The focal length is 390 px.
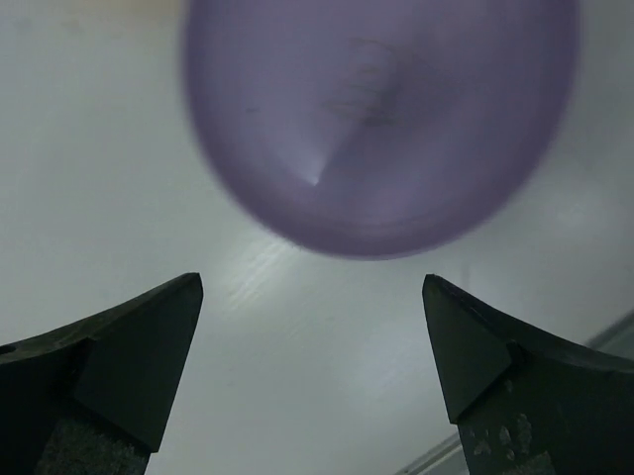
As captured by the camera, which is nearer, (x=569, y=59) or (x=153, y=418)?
(x=153, y=418)

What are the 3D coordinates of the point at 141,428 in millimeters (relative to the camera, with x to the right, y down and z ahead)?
(-49, 52, 103)

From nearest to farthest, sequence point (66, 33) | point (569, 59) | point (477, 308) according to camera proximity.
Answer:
point (477, 308)
point (569, 59)
point (66, 33)

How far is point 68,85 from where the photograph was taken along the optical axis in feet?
0.841

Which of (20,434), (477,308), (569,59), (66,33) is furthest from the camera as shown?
(66,33)

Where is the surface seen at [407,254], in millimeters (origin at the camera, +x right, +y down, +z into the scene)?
(48, 12, 228)

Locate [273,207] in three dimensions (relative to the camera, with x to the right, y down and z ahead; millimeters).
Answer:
(-31, -17, 236)

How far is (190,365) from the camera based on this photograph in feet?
0.978

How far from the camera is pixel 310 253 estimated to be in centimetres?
25.4

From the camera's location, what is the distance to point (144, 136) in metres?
0.255

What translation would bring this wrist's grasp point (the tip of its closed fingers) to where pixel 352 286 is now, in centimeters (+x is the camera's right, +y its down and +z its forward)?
(2.3, 1.5, 10.6)

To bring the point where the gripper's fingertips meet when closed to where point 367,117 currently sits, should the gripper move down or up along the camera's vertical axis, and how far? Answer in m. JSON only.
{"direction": "up", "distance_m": 0.086}

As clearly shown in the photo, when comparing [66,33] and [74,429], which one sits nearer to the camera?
[74,429]

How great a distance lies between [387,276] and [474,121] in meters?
0.105

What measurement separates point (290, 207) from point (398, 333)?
11.0 cm

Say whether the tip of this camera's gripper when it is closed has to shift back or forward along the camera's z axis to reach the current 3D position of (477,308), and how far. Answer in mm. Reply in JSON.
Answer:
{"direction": "back", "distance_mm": 42}

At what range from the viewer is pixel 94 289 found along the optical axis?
297 millimetres

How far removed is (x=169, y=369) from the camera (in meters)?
0.121

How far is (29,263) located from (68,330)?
274 mm

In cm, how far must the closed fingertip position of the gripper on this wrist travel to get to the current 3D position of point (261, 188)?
10.5

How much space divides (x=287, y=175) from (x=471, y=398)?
0.170 meters

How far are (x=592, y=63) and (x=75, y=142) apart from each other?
0.319 metres

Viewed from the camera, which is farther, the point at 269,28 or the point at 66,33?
the point at 66,33

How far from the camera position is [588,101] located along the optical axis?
202 millimetres

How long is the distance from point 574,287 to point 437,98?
0.137 m

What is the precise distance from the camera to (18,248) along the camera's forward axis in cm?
30.1

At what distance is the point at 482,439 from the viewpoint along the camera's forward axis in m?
0.093
